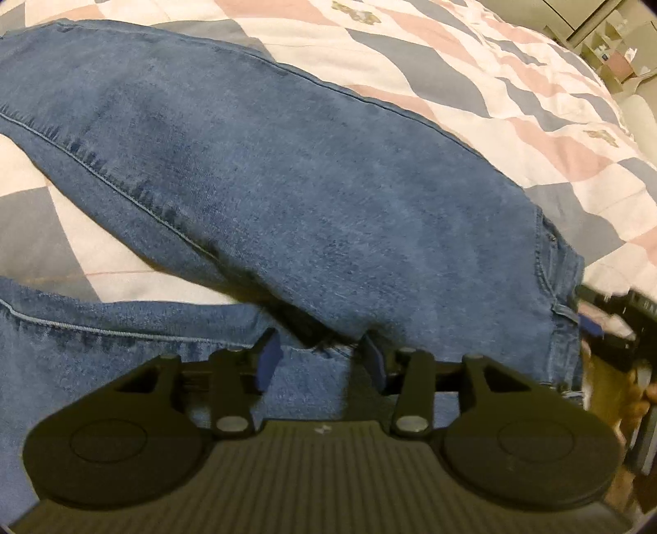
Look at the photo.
From where this photo was taken, how far away is point 264,306? -> About 16.4 cm from the camera.
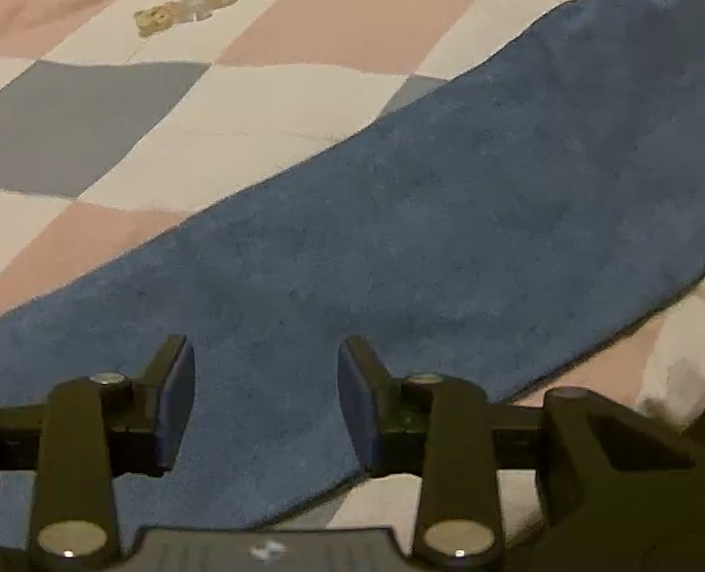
From where this photo was taken, how far away is point 306,223? -> About 39.1 cm from the camera.
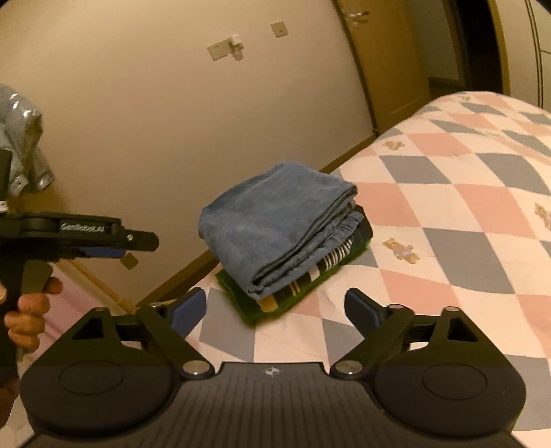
From where this photo was taken, how far away is point 465,242? -> About 39.0 cm from the camera.
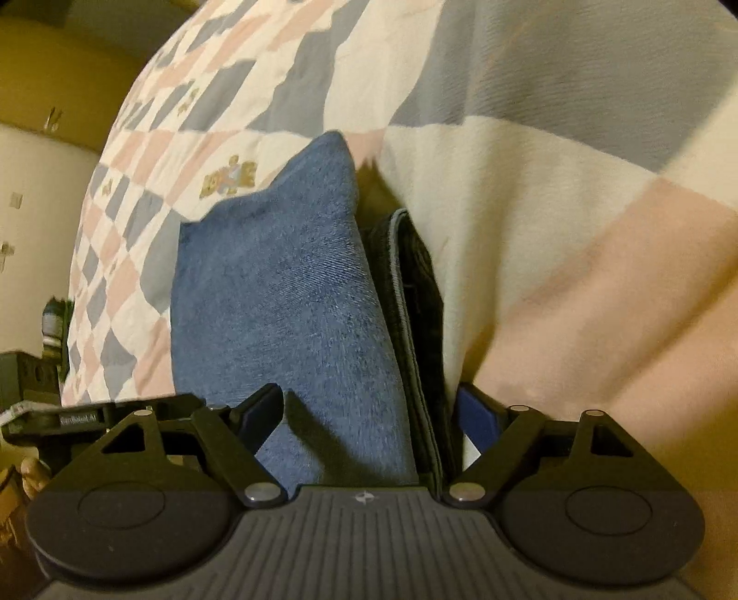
From where this photo was taken, how far away is point 326,434? -> About 13.7 cm from the camera.
